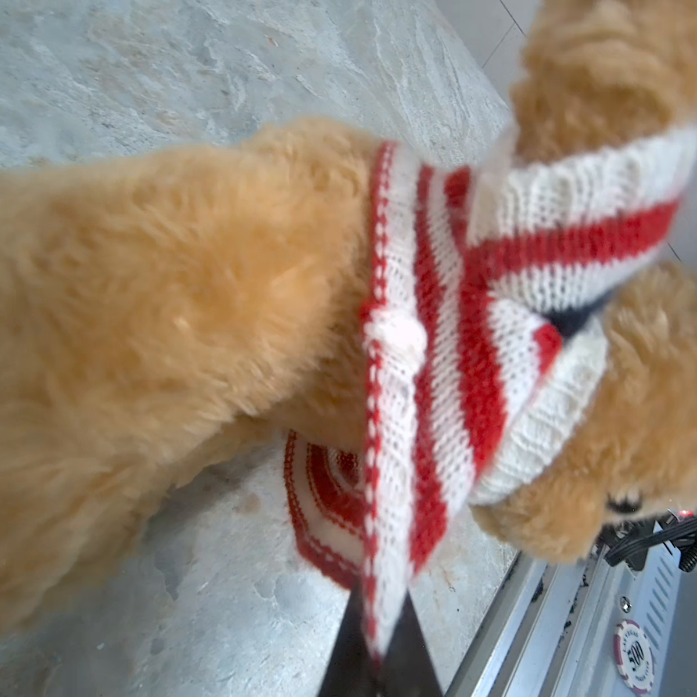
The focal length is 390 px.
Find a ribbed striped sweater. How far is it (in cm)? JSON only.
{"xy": [507, 250], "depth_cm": 7.5}
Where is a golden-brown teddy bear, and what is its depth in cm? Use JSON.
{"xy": [93, 323], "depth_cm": 7.1}
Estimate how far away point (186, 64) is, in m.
0.267
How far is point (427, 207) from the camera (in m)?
0.089
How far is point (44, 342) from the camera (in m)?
0.070
